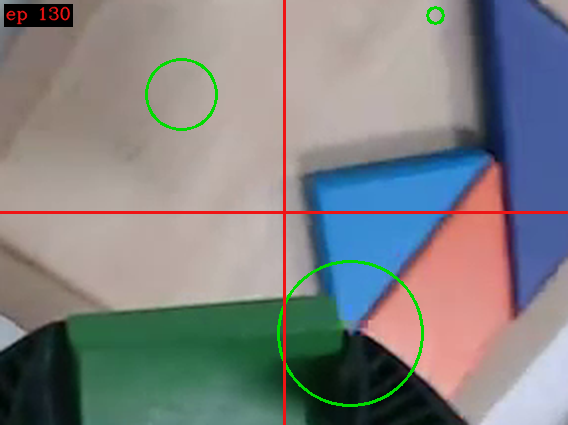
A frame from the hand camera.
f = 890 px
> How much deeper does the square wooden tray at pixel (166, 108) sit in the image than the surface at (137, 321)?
2.0 in
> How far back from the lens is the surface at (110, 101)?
6.8 in
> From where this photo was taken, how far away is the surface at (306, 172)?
7.1 in
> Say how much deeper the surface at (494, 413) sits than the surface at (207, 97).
1.1 in
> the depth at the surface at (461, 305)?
7.2 in
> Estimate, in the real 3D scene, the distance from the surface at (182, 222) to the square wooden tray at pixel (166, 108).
0.9 in
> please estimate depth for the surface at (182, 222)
7.1 in
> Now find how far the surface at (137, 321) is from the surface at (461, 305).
3.2 in
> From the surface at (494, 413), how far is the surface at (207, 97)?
3.7 in
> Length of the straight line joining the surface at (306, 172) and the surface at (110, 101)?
1.6 in
